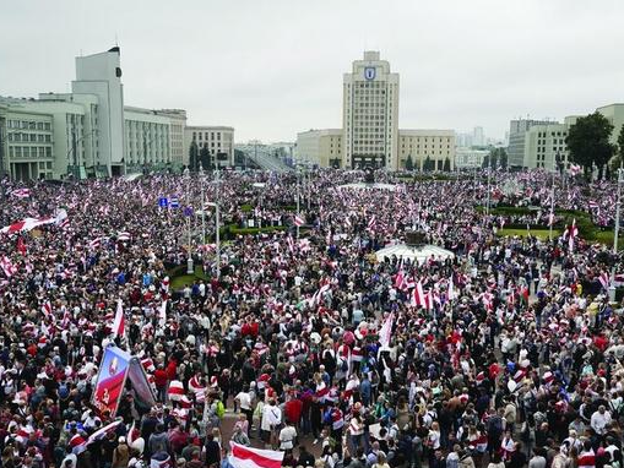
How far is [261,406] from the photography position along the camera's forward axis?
46.4ft

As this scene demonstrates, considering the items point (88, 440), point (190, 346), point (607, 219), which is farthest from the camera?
point (607, 219)

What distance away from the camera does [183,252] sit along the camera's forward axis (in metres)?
34.2

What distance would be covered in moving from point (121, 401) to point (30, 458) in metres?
4.59

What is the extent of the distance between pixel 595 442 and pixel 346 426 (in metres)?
4.56

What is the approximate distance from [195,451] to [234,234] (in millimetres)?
32002

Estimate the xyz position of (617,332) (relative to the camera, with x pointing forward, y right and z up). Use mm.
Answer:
(18824, 8497, -2746)

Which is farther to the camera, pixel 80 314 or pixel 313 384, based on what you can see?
pixel 80 314

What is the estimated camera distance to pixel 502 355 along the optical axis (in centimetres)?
1847

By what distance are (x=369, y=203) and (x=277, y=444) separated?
1749 inches

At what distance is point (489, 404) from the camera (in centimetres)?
1467

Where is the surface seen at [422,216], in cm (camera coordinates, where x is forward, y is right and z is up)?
(4786, 769, 123)

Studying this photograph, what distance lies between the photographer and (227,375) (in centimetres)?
1638

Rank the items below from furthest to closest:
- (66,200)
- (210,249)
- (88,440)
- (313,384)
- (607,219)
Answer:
(66,200) > (607,219) > (210,249) > (313,384) > (88,440)

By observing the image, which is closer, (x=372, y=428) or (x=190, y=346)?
(x=372, y=428)

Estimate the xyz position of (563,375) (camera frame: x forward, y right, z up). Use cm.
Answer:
(1664, 618, -348)

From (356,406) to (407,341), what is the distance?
5.17 meters

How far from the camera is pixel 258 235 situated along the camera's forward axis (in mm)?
40743

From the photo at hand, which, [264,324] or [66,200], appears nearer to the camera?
[264,324]

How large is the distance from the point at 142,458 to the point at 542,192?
56158 mm

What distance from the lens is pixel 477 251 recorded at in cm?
3326

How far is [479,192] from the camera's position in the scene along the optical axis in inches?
2616

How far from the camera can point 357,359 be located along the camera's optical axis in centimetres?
1720
